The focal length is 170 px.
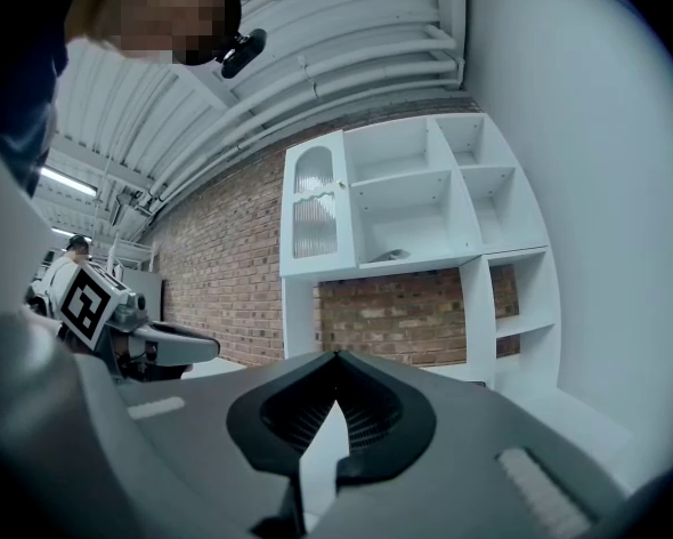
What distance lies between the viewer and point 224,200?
1.41m

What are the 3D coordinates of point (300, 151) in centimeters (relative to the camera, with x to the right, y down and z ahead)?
(-17.3, -56.7, 72.9)

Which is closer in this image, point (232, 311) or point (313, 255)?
point (313, 255)

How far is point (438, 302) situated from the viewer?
2.423 feet

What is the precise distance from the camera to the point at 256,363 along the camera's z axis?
102.2 centimetres

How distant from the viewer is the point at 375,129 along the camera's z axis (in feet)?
2.15

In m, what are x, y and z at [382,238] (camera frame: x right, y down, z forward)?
(0.219, -0.149, 0.801)

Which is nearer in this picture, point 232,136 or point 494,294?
point 494,294

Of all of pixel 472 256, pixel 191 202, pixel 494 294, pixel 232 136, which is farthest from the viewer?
pixel 191 202

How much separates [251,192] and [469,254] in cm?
150.3

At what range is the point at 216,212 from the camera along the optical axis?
142.8 cm

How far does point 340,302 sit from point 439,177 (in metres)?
0.72

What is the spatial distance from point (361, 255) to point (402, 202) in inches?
13.37

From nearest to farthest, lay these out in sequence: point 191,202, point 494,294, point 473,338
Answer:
point 473,338, point 494,294, point 191,202

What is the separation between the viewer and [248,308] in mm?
1105

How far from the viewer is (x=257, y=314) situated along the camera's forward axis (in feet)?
3.51

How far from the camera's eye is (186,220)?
65.81 inches

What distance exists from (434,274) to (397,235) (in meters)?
0.26

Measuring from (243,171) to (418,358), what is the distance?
1949mm

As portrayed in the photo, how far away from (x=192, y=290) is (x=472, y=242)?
209.4 centimetres

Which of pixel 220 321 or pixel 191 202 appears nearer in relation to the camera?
pixel 220 321

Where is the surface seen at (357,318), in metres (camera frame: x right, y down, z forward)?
(0.107, 0.246, 0.856)

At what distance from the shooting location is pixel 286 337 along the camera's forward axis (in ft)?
2.03
